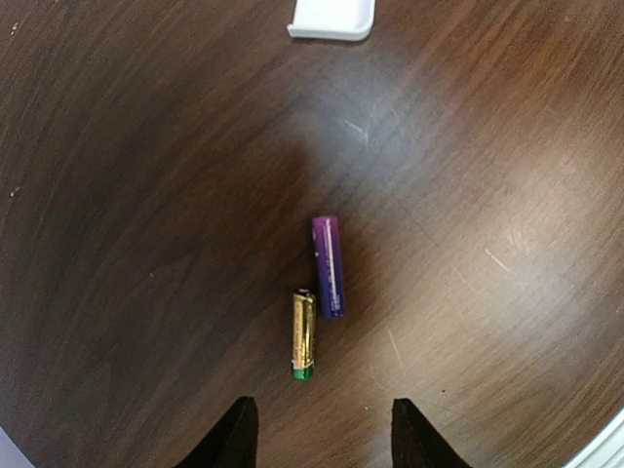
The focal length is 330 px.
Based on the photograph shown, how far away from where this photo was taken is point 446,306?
141mm

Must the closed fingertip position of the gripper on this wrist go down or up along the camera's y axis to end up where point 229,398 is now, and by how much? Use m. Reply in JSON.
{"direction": "down", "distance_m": 0.030}

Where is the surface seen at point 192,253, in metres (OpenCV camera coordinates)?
(-0.061, 0.004, 0.149)

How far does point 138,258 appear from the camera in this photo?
6.02 inches

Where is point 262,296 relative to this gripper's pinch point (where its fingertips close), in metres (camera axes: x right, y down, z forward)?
(-0.028, -0.029, 0.055)

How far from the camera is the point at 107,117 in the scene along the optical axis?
14.4cm

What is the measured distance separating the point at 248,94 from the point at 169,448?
0.706 feet

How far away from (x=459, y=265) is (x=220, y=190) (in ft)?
0.371

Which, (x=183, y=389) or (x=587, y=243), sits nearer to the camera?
(x=587, y=243)

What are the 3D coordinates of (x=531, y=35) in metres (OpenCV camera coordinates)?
(0.106, -0.104, 0.117)

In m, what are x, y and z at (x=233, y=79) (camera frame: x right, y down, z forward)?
(-0.040, -0.076, 0.136)

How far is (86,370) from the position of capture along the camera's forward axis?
6.68 inches

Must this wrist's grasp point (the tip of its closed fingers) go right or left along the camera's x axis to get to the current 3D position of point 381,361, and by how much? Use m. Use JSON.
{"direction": "right", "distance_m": 0.028}

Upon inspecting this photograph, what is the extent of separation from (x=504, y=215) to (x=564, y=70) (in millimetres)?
86

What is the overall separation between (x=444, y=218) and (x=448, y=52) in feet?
0.254

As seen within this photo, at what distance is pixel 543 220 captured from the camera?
0.428ft

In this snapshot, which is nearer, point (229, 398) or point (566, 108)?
point (566, 108)

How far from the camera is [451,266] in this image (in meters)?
0.138

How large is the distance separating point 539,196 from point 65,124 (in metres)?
0.261

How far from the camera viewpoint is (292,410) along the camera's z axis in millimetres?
156

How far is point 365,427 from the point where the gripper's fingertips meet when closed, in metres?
0.078

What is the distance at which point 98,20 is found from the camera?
137 mm

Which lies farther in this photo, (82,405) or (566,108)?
(82,405)

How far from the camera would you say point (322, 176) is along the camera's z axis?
0.454ft

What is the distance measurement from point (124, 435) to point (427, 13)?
0.311 m
